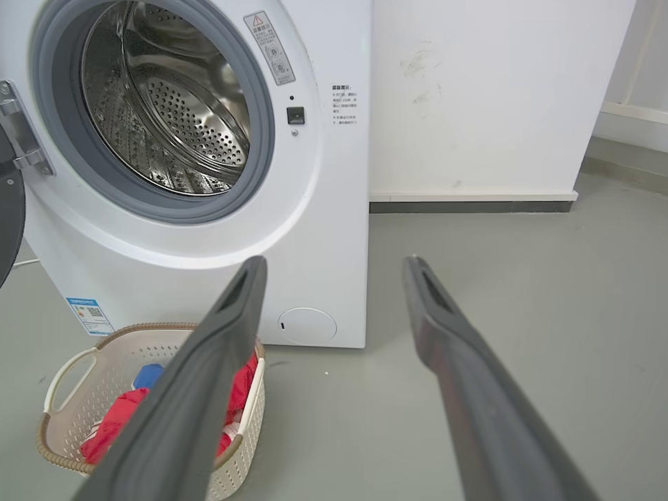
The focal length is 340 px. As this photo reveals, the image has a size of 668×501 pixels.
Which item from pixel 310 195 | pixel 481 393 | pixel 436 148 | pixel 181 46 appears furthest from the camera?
pixel 436 148

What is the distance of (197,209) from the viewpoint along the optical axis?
0.548m

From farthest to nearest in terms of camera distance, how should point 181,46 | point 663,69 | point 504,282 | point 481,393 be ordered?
point 663,69 → point 504,282 → point 181,46 → point 481,393

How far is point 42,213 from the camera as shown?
0.556 m

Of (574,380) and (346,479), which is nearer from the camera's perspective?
(346,479)

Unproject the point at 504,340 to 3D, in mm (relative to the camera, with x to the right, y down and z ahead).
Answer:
(362, 191, 735)

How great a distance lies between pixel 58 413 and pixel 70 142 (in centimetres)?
40.3

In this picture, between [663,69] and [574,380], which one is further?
[663,69]

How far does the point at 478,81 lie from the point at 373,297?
2.138ft

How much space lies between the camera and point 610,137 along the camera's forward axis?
4.598 feet

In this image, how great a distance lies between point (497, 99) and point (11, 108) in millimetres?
1061

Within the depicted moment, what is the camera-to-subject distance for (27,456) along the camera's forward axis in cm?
56.5

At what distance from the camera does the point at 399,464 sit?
0.549m

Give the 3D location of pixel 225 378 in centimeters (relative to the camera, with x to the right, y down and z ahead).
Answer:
(-2.5, 2.9, 7.9)

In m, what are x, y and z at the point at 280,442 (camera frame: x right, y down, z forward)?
(-0.092, 0.328, 0.583)

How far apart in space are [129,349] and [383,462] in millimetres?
481

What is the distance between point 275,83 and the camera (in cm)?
43.0

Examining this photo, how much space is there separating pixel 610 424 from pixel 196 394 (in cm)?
76.7

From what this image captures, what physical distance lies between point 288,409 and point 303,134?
0.482 metres

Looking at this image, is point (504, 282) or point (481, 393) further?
point (504, 282)

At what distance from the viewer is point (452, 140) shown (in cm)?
102.1

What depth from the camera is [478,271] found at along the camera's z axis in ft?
3.010

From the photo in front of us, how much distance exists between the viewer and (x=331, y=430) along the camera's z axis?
0.597 m
